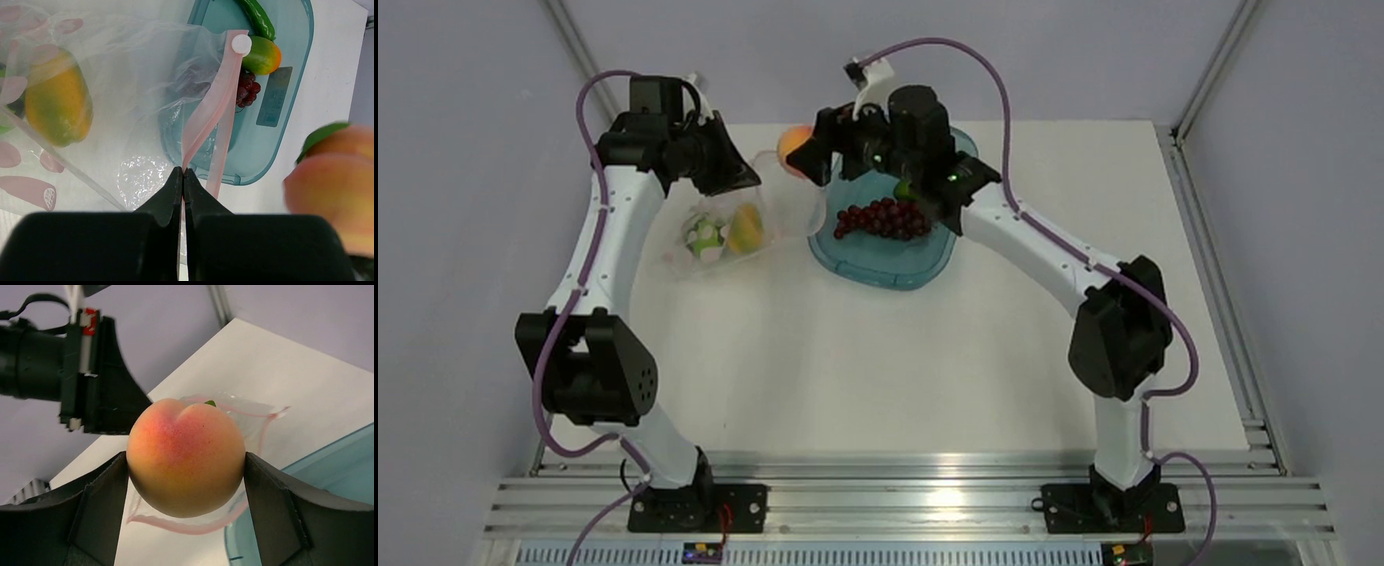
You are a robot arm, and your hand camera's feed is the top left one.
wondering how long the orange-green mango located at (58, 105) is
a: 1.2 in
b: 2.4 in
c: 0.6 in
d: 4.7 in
d
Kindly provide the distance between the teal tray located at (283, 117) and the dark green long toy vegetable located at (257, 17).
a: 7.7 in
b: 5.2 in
a
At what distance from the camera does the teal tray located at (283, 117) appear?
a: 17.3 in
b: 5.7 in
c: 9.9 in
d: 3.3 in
a
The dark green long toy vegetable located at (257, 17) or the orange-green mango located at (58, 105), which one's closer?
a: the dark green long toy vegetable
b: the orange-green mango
b
